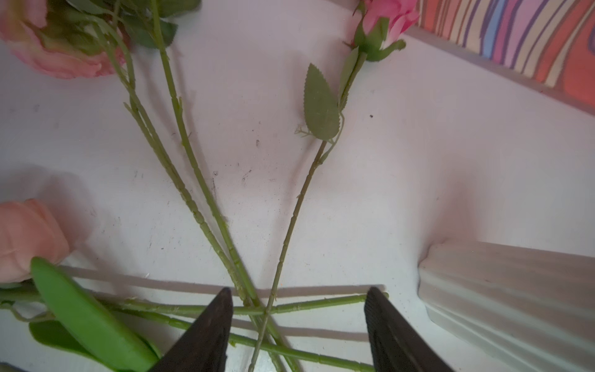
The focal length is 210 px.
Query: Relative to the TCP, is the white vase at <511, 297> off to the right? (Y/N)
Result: Y
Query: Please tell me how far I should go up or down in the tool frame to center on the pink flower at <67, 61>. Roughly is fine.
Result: up: 9 centimetres
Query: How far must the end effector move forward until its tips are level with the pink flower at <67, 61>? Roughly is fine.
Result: 10 centimetres
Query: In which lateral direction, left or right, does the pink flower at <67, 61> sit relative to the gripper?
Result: left
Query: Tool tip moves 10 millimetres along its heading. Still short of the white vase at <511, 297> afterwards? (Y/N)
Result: Y
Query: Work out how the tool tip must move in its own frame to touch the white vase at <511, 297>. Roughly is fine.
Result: right: 14 centimetres; down: 3 centimetres; forward: 2 centimetres
